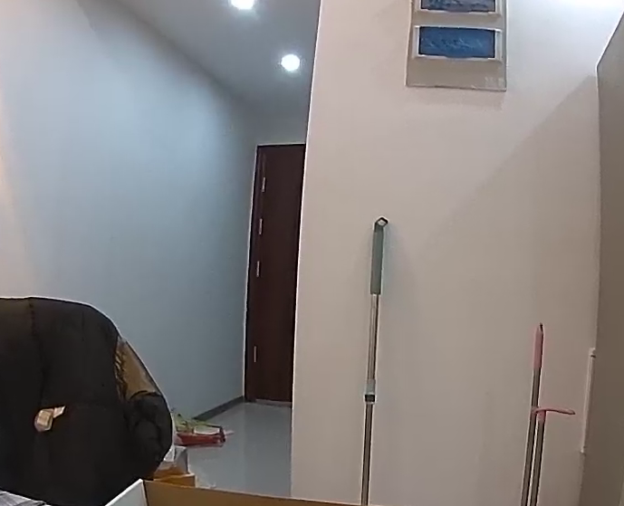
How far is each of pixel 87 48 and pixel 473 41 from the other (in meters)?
1.831

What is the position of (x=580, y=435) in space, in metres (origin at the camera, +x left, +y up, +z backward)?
(-0.809, -0.534, -1.476)

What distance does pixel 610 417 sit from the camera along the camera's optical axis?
1222 mm

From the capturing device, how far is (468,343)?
1.612m

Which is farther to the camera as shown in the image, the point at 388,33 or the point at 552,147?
the point at 388,33

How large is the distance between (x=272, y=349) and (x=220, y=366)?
0.509 metres

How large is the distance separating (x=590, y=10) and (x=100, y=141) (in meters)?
2.263

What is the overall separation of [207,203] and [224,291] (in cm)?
71.6

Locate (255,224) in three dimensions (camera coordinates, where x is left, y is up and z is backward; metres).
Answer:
(0.466, 0.239, -4.629)

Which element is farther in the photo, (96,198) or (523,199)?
(96,198)

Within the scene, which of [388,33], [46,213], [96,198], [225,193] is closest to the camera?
[388,33]

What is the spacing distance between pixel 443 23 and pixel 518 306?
0.973 m

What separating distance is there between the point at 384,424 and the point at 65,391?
3.161 feet

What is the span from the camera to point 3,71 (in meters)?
1.965

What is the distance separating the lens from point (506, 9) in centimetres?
168.3

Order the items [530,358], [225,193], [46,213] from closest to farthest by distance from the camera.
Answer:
[530,358] < [46,213] < [225,193]

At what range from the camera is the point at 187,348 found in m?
3.619

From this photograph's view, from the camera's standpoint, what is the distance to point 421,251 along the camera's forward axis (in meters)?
1.689

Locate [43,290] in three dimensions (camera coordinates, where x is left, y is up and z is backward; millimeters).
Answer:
(1205, -115, -2297)

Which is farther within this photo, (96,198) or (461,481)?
(96,198)

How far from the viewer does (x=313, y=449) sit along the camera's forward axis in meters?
1.710

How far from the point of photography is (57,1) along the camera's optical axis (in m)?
2.222

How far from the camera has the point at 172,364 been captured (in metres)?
3.424
